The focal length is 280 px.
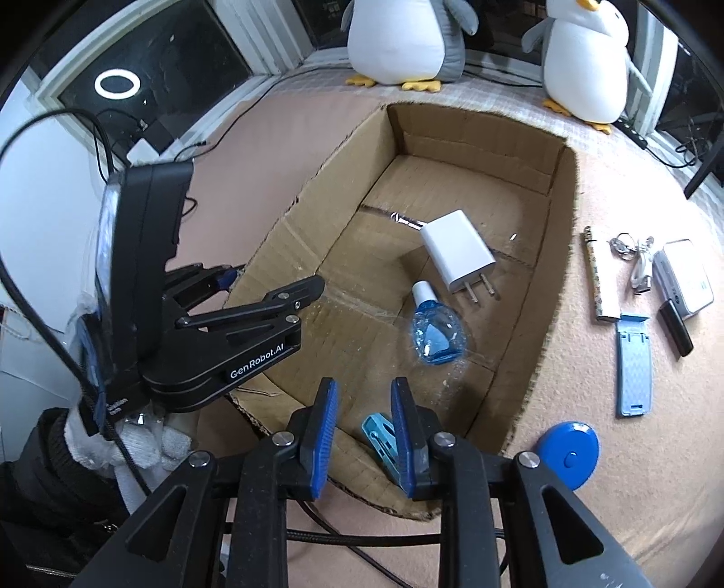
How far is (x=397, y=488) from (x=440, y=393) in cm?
6.4

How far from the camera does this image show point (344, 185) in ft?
0.675

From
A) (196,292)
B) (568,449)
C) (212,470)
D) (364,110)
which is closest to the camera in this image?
(212,470)

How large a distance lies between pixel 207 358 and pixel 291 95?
0.495 metres

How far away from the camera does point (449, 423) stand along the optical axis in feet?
0.513

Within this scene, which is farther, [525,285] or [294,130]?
[294,130]

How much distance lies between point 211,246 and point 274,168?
0.121 meters

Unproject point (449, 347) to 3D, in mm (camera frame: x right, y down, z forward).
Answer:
(51, 20, 161)

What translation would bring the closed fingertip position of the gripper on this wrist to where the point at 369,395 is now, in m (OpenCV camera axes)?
(0.003, 0.017, 0.047)

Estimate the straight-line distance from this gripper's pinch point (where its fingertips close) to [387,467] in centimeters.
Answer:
5.6

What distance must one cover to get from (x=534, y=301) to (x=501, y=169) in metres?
0.129

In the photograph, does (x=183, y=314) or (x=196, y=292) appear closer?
(x=183, y=314)

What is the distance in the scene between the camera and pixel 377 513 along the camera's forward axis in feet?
0.509

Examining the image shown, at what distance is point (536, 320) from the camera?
0.130 metres

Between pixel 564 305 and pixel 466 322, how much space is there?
8.1 centimetres

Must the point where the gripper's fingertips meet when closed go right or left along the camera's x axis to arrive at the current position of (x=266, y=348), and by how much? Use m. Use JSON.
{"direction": "left", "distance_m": 0.048}

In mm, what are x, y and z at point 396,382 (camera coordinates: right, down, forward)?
(13, 28, 112)

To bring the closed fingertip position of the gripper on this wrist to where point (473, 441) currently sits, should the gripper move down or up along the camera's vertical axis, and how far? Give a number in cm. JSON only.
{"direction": "down", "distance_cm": 3.5}

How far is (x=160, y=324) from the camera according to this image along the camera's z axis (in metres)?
0.093

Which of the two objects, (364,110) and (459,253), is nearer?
(459,253)

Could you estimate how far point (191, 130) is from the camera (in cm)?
40.3

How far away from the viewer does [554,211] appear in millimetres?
165

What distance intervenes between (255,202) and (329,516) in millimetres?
312

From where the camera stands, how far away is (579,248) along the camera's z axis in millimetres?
174

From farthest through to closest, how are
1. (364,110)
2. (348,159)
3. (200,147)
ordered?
(200,147)
(364,110)
(348,159)

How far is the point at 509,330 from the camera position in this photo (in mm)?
168

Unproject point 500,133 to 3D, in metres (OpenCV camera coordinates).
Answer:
(0.109, -0.144, 0.169)
